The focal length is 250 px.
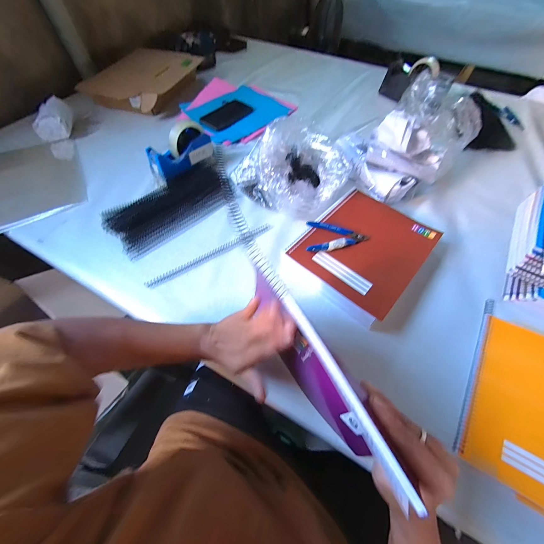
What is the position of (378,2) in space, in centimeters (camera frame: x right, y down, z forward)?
(68.7, -174.3, 160.3)

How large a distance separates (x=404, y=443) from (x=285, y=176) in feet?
1.686

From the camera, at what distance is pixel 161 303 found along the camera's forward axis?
0.461m

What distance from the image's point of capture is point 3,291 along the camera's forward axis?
1.954 ft

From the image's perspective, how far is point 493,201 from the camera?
0.591m

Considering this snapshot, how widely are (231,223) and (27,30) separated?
91.8 cm

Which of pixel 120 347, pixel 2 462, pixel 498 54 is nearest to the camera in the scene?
pixel 2 462

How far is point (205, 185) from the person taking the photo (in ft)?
1.995

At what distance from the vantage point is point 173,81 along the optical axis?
80.5 centimetres

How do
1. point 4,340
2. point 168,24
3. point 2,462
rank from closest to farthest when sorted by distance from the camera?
1. point 2,462
2. point 4,340
3. point 168,24

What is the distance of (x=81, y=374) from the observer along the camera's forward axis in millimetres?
261

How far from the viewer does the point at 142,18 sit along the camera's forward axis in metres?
1.012

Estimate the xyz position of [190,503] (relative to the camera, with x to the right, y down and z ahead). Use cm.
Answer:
(-7.0, 20.0, 21.4)

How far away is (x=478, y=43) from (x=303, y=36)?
124.6 centimetres

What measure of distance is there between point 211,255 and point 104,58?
1052mm

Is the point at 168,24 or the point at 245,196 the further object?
the point at 168,24

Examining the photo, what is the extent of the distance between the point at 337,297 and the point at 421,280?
170 mm

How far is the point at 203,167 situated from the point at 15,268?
1057 millimetres

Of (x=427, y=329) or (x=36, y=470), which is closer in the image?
(x=36, y=470)

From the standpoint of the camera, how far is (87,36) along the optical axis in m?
0.875

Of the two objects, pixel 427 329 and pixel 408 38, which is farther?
pixel 408 38

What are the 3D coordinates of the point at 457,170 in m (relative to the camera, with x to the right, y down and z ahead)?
(0.506, -0.277, 0.677)

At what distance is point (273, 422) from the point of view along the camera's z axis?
0.524m
